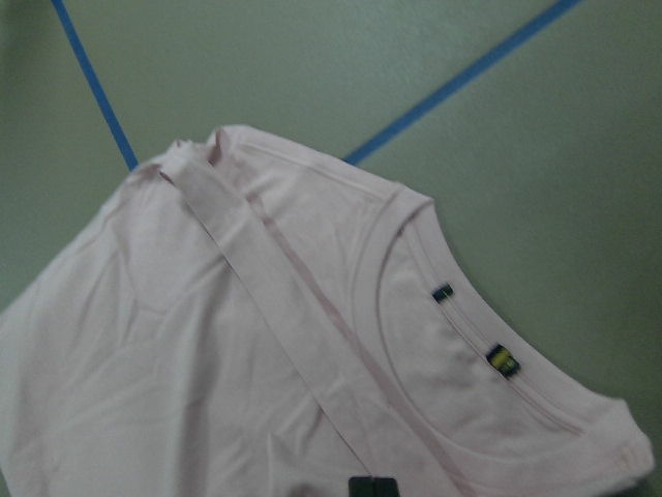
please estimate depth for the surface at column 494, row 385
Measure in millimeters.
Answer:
About 273 millimeters from the camera.
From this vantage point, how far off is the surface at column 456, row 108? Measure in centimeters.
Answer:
31.6 centimeters from the camera.
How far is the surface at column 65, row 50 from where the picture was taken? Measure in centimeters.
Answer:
Looks like 46.3 centimeters.
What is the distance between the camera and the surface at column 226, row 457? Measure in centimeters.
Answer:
The depth is 31.4 centimeters.
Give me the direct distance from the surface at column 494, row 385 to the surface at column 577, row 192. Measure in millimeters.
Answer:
Close to 124 millimeters.
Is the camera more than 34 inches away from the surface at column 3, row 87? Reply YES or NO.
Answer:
NO
